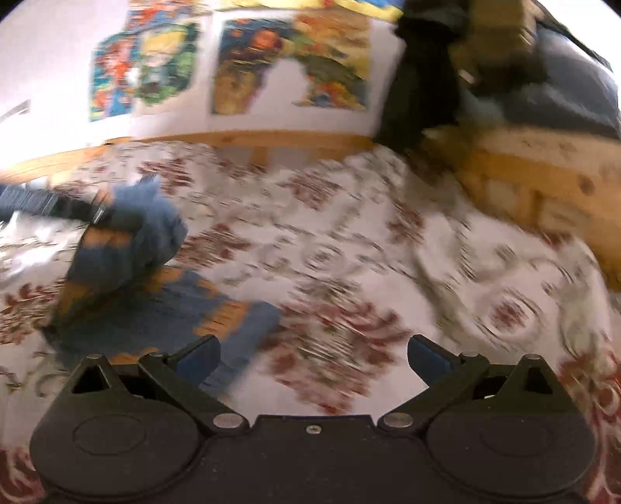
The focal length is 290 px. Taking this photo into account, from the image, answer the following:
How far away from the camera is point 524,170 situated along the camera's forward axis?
424mm

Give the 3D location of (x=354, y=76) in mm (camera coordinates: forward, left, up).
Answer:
(806, -132, 634)

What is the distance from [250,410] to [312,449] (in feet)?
0.534

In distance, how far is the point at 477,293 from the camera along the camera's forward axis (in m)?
0.281

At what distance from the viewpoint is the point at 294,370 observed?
229mm

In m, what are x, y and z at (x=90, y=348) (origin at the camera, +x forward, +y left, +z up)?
(0.214, 0.222, -0.080)

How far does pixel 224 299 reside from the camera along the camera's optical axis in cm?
31.0

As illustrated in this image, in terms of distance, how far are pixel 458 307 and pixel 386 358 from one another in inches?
4.20

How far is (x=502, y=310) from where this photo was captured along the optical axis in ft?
0.773

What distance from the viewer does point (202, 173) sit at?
2.237 feet

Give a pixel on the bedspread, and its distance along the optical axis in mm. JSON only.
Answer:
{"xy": [369, 248], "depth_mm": 453}

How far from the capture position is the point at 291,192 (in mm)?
611

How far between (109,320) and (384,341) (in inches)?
11.55

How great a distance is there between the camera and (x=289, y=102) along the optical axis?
841mm

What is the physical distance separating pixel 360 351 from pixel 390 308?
8.2 cm

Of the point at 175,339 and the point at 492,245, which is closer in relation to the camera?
the point at 175,339

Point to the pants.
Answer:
[128,279]

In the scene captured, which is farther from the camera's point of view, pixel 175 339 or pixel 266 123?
pixel 266 123

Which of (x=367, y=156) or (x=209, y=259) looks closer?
(x=209, y=259)
